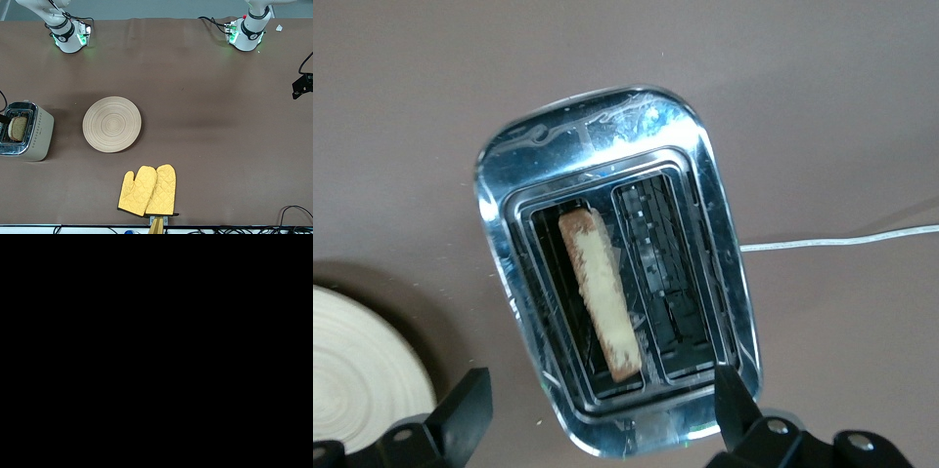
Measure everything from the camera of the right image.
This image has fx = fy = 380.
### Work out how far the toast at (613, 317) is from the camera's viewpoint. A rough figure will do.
22cm

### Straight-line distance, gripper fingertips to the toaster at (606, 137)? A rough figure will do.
13cm

